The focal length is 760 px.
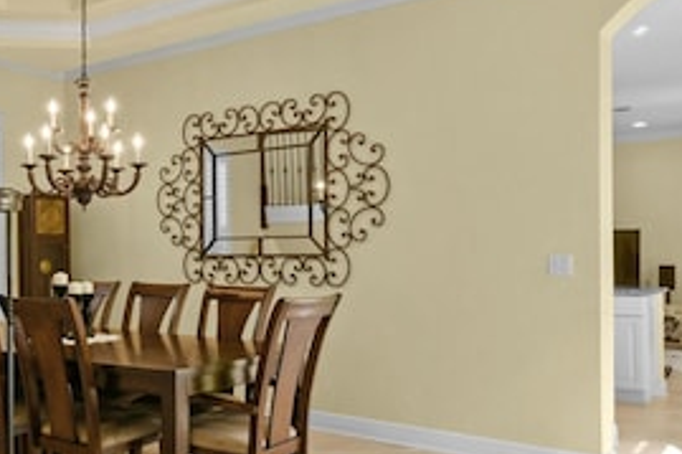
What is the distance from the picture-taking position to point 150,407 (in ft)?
11.5

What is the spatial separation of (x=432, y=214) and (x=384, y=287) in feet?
1.76

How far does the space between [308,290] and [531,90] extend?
1785mm

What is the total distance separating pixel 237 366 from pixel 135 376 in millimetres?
507

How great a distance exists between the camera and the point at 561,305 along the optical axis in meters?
4.36

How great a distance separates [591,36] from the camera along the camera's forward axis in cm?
434

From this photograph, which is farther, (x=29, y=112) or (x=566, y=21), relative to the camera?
(x=29, y=112)

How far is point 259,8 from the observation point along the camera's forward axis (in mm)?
4932

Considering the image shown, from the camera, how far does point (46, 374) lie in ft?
9.63

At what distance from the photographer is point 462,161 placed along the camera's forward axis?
15.2 feet

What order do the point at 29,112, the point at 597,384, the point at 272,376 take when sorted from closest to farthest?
the point at 272,376, the point at 597,384, the point at 29,112

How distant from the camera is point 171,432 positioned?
2858mm

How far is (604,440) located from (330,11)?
297 centimetres

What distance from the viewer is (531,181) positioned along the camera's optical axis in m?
4.46

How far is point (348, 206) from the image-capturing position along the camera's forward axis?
499 centimetres

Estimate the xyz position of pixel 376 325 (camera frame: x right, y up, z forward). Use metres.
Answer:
(0.19, -0.63, 4.86)

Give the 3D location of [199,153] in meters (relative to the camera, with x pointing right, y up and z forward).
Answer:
(-1.07, 0.54, 5.52)

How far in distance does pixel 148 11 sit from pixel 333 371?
2.76 metres

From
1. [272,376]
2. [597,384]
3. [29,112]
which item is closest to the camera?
[272,376]

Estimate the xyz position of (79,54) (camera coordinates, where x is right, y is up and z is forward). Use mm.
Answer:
(-2062, 1364, 5730)

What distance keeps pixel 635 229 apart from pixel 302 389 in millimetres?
9434

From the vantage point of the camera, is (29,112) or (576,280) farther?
(29,112)

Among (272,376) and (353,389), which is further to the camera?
(353,389)
